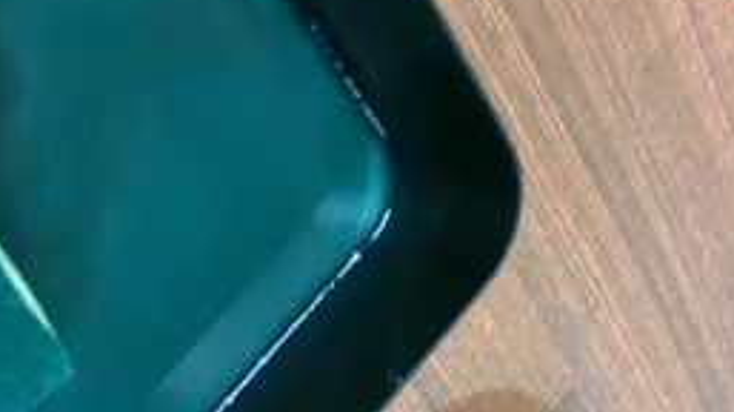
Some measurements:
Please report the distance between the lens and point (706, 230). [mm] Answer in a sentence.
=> The image puts point (706, 230) at a depth of 362 millimeters.
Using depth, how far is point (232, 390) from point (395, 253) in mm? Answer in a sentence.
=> The distance separating point (232, 390) and point (395, 253) is roughly 56 millimeters.
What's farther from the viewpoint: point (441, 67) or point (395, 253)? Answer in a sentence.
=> Between point (441, 67) and point (395, 253), the object deeper in the scene is point (395, 253).
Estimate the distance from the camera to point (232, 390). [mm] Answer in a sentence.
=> The z-distance from the camera to point (232, 390) is 236 millimeters.
